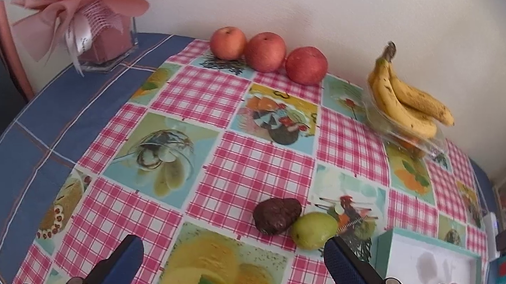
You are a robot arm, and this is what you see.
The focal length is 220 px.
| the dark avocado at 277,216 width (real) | 0.035m |
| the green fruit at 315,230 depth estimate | 0.179m |
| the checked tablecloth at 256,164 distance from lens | 0.249m |
